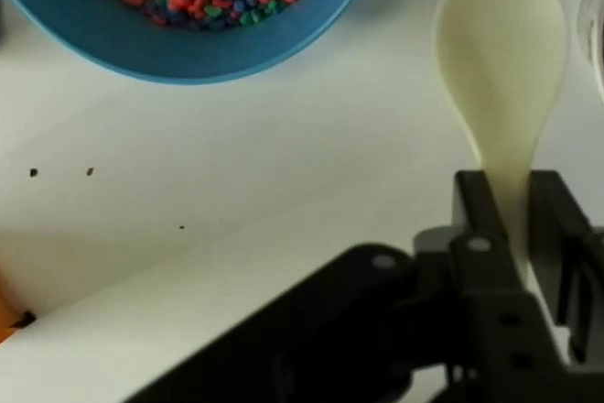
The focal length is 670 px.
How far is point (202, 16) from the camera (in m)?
0.298
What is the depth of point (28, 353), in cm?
38.5
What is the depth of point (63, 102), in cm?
34.7
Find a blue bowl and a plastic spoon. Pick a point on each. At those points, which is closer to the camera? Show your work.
Blue bowl: pixel (107, 31), depth ≈ 28.7 cm
Plastic spoon: pixel (501, 36), depth ≈ 19.0 cm
Depths: 19.0 < 28.7
Closer to the camera: plastic spoon
